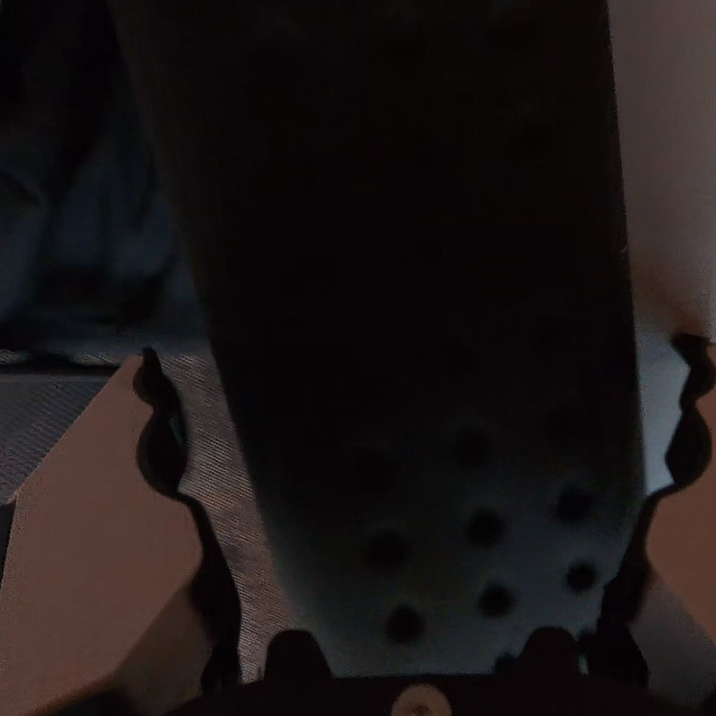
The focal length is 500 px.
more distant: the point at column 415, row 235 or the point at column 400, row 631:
The point at column 400, row 631.
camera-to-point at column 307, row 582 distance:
13.2 centimeters.
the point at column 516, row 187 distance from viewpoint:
10.5 centimeters.
